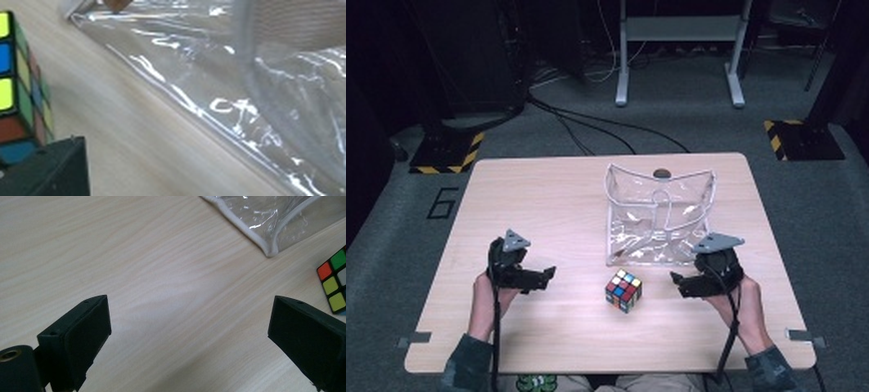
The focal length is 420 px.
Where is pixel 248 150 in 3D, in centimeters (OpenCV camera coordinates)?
(4.0, 2.8, 21.5)

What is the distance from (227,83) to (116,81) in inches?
2.48

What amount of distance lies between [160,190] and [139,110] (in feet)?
0.158

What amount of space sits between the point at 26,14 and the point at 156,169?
13.3 cm

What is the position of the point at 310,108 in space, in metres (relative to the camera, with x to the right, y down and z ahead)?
(0.077, 0.006, 0.228)

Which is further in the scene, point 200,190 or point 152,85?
point 152,85

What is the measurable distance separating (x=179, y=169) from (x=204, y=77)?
5.9 centimetres

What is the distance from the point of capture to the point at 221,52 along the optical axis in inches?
9.89

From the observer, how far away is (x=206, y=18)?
0.266m

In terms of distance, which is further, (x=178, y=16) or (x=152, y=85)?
(x=178, y=16)

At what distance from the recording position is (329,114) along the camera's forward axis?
227mm

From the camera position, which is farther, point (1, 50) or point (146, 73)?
point (146, 73)

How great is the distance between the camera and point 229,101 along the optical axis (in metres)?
0.233

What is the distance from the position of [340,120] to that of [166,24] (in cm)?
11.9

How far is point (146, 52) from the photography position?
251mm

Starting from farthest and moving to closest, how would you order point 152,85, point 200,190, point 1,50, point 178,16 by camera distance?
point 178,16, point 152,85, point 200,190, point 1,50

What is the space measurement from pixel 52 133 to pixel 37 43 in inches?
2.54

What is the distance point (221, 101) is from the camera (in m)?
0.233

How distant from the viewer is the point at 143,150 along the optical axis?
21.7 centimetres

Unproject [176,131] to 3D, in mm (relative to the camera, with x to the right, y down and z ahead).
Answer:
(2, 18, 223)

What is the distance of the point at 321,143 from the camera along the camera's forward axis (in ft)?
0.713

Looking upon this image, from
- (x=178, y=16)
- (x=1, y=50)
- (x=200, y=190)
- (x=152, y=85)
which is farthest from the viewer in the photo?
(x=178, y=16)

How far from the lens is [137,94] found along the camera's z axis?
0.236 m
